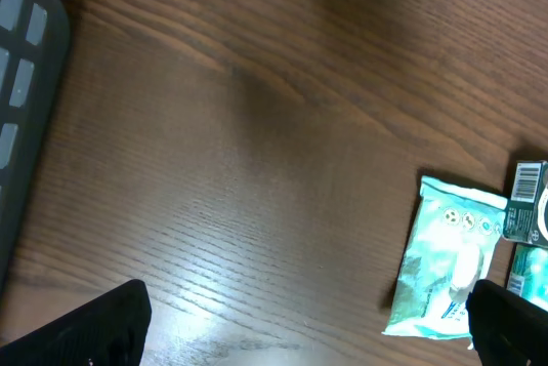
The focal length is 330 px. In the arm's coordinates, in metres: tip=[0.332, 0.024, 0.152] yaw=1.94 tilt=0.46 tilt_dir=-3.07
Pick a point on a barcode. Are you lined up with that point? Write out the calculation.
Barcode: pixel (527, 175)
Going straight down, the gripper lands at: (273, 222)
Offset right in the image ≈ 0.198 m
Offset up in the image ≈ 0.039 m
Image right, in the arm's axes = (cos(yaw), sin(yaw)) = (cos(1.94), sin(1.94)) = (-0.361, 0.933)
Image up, in the arm's axes = (-sin(yaw), cos(yaw)) = (-0.933, -0.361)
Move = offset right * image right + offset up * image up = 0.198 * (-0.361, 0.933) + 0.039 * (-0.933, -0.361) = (-0.108, 0.171) m
Target = tip + move = (0.332, 0.024) + (-0.108, 0.171) = (0.224, 0.195) m
Length of the move = sqrt((-0.108)^2 + 0.171^2) = 0.202 m
Lined up (within 0.02 m)? 0.202 >= 0.02, so no
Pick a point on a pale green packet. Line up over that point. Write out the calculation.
Pale green packet: pixel (457, 228)
Going straight down, the gripper lands at: (273, 222)
Offset right in the image ≈ 0.134 m
Offset up in the image ≈ 0.000 m
Image right, in the arm's axes = (cos(yaw), sin(yaw)) = (cos(1.94), sin(1.94)) = (-0.361, 0.933)
Image up, in the arm's axes = (-sin(yaw), cos(yaw)) = (-0.933, -0.361)
Move = offset right * image right + offset up * image up = 0.134 * (-0.361, 0.933) + 0.000 * (-0.933, -0.361) = (-0.048, 0.125) m
Target = tip + move = (0.332, 0.024) + (-0.048, 0.125) = (0.284, 0.149) m
Length of the move = sqrt((-0.048)^2 + 0.125^2) = 0.134 m
Already lined up (within 0.02 m)? 0.134 >= 0.02, so no
